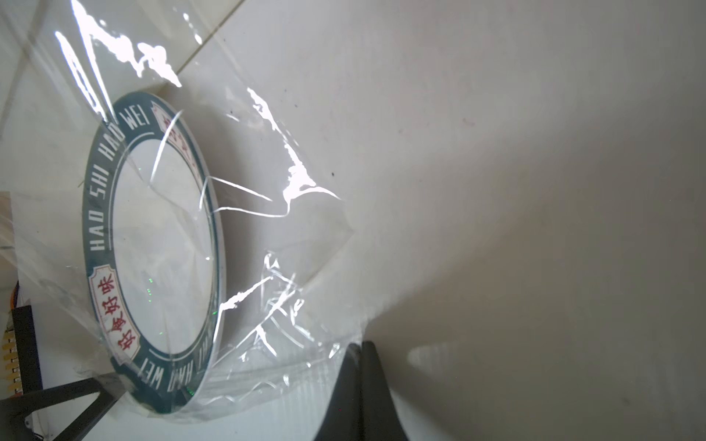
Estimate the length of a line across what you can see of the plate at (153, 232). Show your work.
True size: about 17.3 cm
Edge pixels: (140, 92), (167, 413)
Size in pixels = sqrt((167 - 140)^2 + (413 - 92)^2) = 322 px
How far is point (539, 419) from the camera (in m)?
0.073
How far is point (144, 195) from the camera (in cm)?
15.7
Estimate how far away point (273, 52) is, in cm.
10.9
